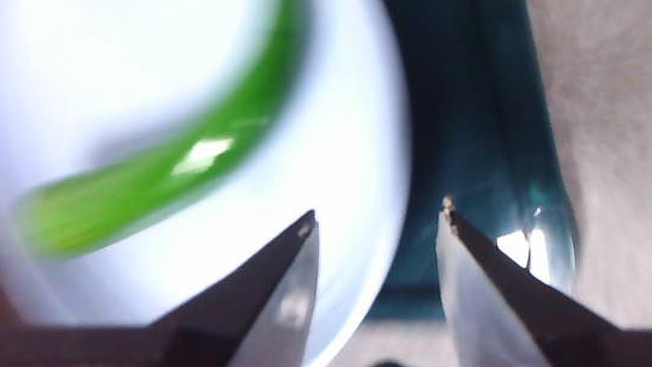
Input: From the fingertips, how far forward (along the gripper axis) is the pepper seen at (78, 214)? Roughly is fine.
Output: 0.06 m
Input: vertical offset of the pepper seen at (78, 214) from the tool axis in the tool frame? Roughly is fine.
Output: 0.03 m down
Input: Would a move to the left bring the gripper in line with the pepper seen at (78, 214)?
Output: yes
